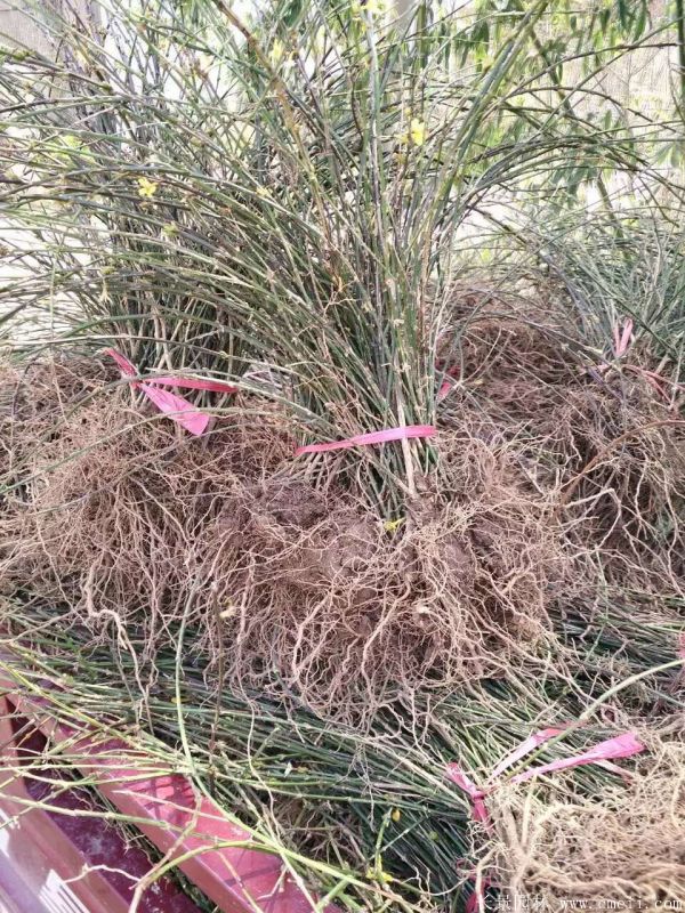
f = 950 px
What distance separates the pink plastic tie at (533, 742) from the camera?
887mm

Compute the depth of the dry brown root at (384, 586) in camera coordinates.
936mm

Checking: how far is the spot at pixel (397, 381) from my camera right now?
998mm

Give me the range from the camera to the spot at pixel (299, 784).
861mm

